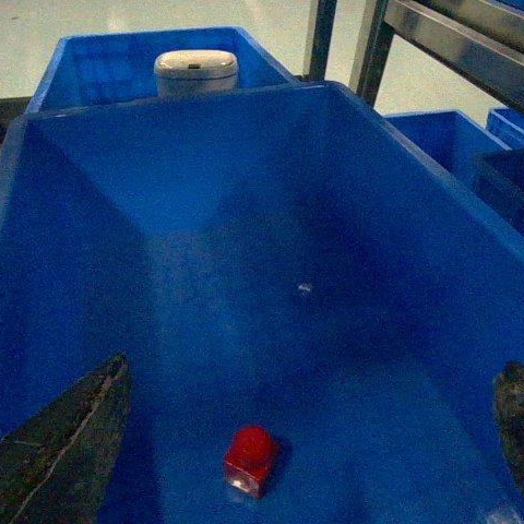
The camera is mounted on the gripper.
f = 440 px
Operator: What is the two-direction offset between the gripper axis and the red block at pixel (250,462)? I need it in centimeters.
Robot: Shift 2.7 centimetres left and 19.5 centimetres down.
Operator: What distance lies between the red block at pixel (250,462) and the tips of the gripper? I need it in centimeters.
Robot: The gap is 22.8 centimetres.
